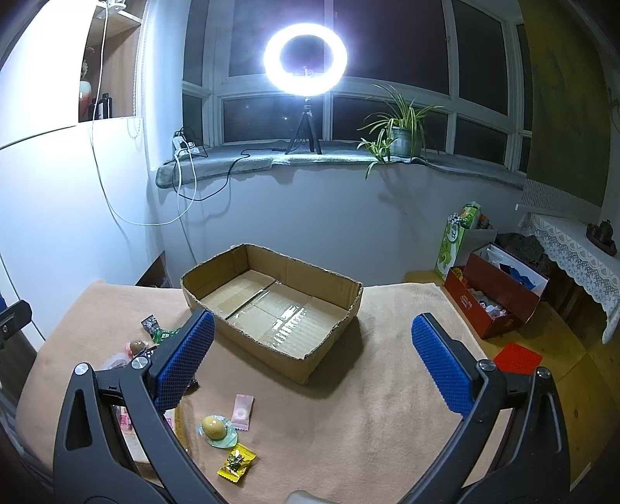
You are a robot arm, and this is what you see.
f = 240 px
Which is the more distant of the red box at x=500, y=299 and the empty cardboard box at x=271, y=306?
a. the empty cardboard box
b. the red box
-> b.
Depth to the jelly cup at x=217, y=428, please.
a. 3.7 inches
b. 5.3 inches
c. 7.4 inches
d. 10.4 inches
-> c.
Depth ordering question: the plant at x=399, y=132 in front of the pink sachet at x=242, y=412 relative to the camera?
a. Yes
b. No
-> b.
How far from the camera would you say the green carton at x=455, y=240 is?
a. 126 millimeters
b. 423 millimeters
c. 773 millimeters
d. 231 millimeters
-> c.
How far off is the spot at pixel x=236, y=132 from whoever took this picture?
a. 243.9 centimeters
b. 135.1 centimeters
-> b.
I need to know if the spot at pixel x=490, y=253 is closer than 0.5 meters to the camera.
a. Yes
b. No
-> b.
